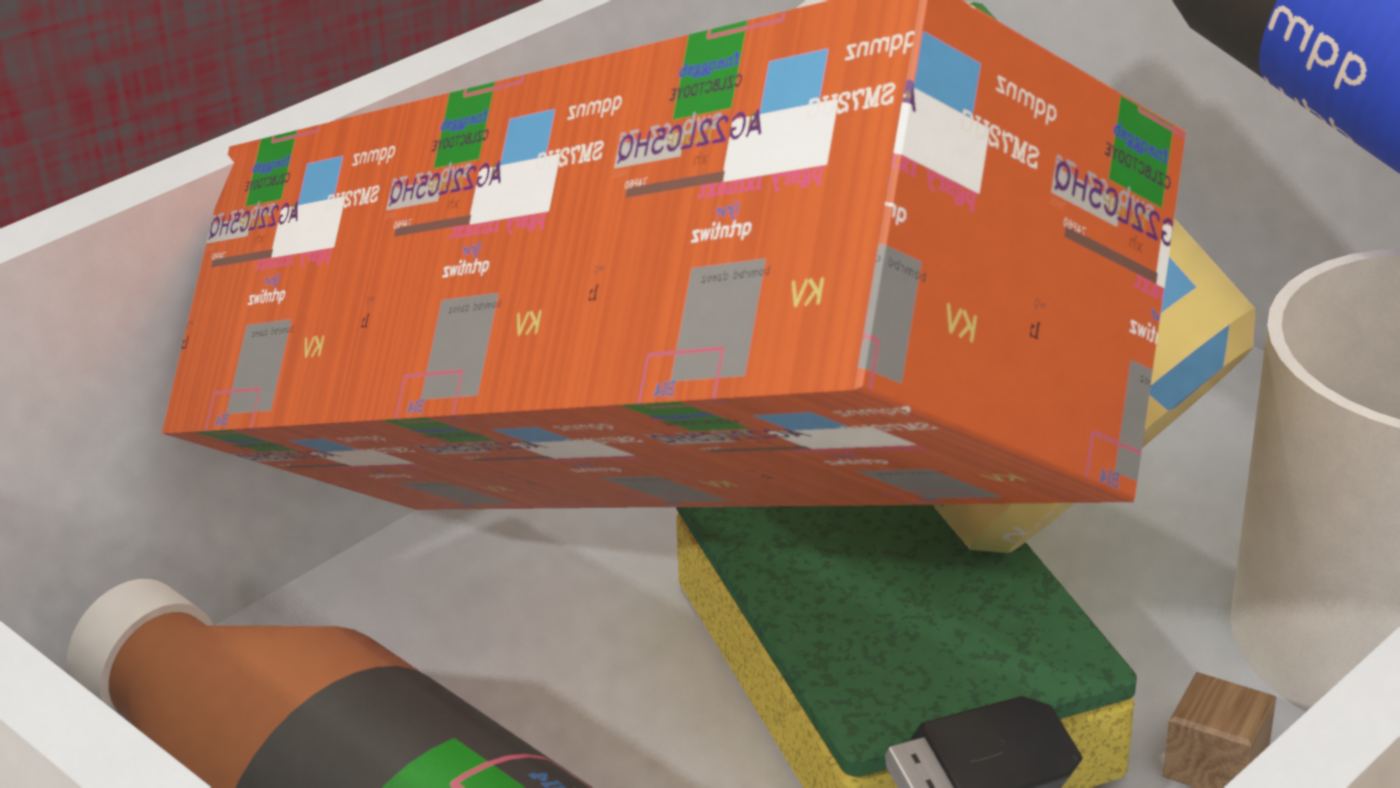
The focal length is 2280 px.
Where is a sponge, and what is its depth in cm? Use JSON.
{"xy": [893, 634], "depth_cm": 50.2}
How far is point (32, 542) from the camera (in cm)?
50.8
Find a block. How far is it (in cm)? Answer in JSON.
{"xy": [1216, 732], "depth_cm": 49.0}
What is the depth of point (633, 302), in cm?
38.7
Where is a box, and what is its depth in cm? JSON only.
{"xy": [703, 278], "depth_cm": 37.5}
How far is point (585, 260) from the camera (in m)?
0.401
